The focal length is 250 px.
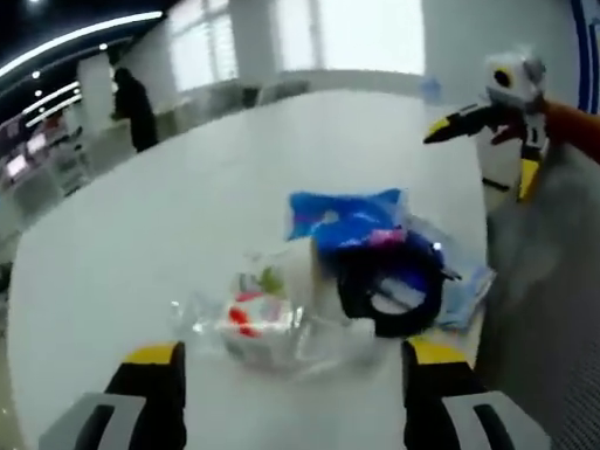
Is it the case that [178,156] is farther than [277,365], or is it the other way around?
[178,156]

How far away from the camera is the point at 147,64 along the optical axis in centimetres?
353.0

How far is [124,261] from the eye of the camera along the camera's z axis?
0.318 meters

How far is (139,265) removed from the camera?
30.8 centimetres

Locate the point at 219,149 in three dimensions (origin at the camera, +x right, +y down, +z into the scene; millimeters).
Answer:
(-244, -235, 708)

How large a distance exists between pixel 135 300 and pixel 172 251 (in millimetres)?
96

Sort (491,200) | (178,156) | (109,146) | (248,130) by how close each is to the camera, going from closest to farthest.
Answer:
(178,156), (248,130), (491,200), (109,146)

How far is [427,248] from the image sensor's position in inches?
10.03

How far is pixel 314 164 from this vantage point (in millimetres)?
532

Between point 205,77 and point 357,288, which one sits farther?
point 205,77

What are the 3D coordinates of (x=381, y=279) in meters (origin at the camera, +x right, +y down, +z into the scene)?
(0.088, 0.058, 0.252)

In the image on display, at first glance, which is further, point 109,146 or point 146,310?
point 109,146

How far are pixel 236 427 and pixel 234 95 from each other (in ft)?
9.358

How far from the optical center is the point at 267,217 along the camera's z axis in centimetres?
37.4

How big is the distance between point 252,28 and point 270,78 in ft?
2.567

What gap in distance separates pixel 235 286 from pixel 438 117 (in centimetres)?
118.2

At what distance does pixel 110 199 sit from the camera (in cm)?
53.7

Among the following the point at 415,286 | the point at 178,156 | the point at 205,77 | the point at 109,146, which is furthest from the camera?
the point at 205,77

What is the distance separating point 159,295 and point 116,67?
6939 mm

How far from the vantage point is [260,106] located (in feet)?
4.447

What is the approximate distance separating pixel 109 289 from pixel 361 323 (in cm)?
33.6

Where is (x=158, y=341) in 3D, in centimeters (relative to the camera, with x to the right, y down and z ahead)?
(-14.9, 12.1, 20.9)

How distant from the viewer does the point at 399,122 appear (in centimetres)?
84.3
